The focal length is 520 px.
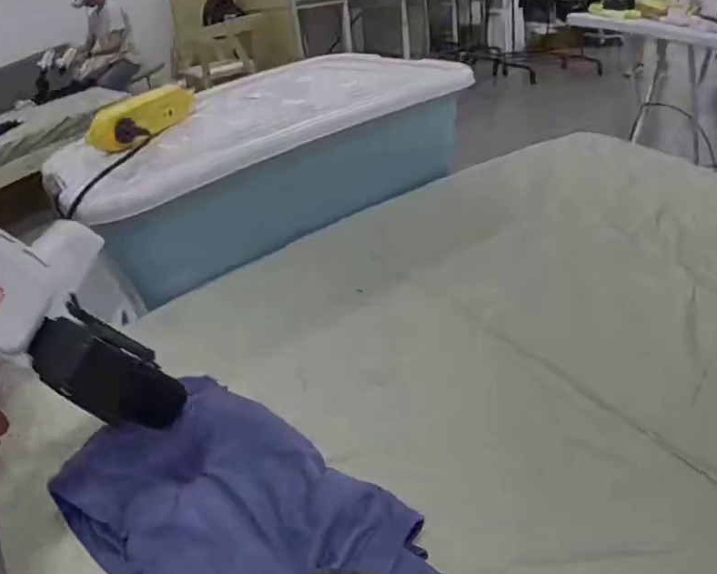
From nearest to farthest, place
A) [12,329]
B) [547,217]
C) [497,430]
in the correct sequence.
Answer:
[12,329]
[497,430]
[547,217]

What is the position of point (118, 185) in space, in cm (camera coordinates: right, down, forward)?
(-25.9, -11.7, 52.1)

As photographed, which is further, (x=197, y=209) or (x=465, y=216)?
(x=465, y=216)

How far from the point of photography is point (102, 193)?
1.658 feet

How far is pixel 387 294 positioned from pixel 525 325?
0.498 feet

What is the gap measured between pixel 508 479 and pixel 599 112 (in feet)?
10.932

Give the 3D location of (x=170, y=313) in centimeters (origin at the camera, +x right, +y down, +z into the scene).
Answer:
(-21.6, 2.7, 56.9)

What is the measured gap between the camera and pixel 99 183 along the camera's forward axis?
0.536 metres

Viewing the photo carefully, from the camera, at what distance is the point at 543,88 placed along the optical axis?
3.606 metres

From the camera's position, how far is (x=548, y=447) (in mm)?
369

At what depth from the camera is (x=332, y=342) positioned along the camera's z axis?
50.0 cm

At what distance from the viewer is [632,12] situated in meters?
1.226

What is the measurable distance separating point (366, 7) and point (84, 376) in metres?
5.005

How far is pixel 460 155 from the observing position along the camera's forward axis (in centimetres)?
238.4

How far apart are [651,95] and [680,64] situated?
148 mm

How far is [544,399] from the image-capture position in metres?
0.409

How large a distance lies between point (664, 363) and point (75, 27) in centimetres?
450.2

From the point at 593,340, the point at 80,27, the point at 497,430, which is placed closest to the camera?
the point at 497,430

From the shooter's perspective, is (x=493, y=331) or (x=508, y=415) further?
(x=493, y=331)

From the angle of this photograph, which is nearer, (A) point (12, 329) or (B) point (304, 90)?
(A) point (12, 329)

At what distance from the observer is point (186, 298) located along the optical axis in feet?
1.938

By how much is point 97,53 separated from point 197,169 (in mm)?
3599

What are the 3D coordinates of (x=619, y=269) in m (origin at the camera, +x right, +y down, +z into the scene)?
(0.305, -0.027, 0.559)
